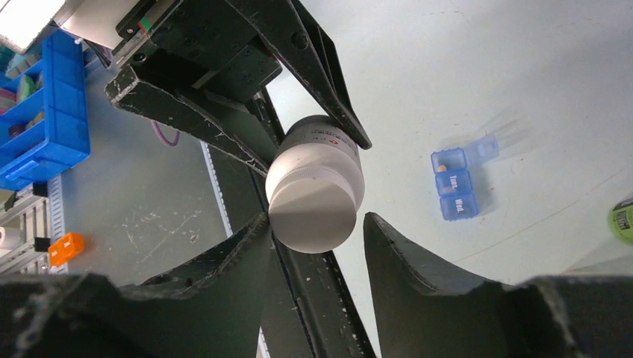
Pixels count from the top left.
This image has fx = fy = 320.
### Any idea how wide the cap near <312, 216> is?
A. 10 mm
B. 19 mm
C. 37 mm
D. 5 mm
C

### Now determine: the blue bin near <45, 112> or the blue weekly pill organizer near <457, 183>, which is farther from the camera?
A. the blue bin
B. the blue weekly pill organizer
A

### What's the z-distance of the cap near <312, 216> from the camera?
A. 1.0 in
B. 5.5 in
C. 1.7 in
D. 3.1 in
B

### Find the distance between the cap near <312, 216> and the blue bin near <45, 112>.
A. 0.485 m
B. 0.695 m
B

